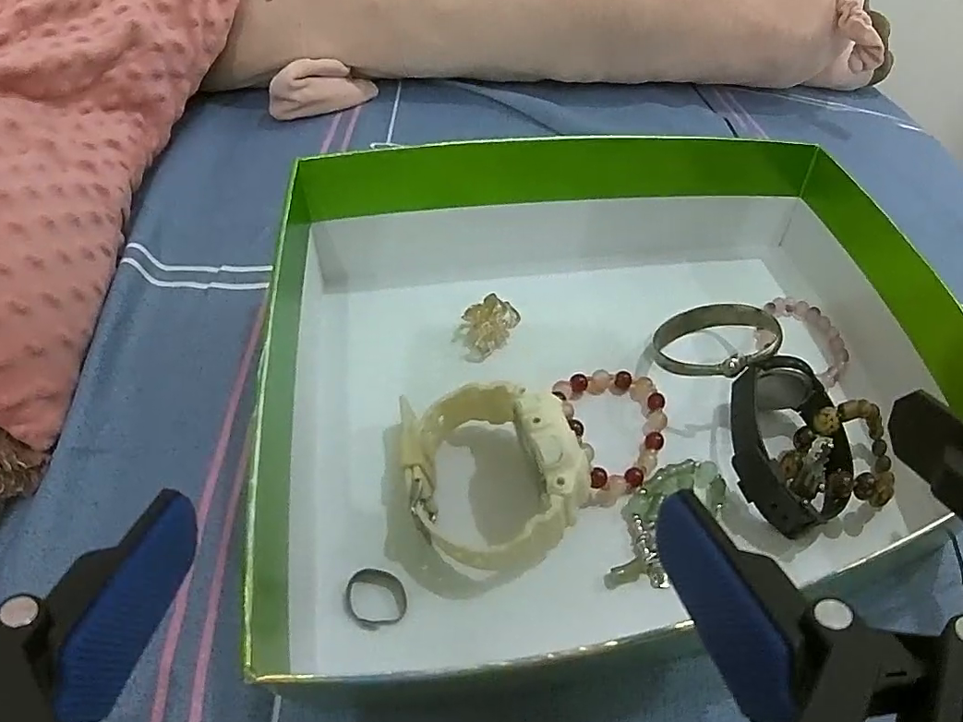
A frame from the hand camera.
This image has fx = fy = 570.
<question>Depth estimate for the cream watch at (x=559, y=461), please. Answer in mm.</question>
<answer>Approx. 168 mm.</answer>
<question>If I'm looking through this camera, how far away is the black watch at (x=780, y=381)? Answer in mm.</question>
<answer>Approx. 199 mm.</answer>
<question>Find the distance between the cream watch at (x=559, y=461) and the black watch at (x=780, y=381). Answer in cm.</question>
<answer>Approx. 11.1 cm.</answer>
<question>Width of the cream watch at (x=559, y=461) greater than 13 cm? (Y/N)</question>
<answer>N.</answer>
